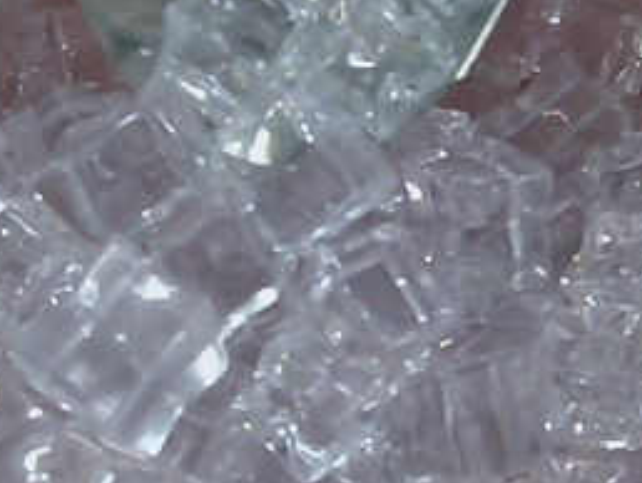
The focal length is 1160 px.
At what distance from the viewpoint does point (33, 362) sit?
0.186m

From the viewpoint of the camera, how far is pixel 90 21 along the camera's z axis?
0.216 meters

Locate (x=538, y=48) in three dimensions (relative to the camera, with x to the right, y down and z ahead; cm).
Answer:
(4.8, -4.2, 25.6)

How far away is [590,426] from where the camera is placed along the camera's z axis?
20.4 centimetres

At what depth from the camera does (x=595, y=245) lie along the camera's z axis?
222mm

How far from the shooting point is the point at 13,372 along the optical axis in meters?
0.188

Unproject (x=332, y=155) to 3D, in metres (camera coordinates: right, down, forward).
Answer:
(0.002, -0.015, 0.201)

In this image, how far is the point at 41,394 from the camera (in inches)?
7.36

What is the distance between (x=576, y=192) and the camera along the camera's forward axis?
0.235 m

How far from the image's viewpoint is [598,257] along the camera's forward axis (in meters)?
0.221

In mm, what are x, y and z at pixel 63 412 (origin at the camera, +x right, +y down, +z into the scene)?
(-42, 28, 186)

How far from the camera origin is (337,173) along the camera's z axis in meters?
0.200
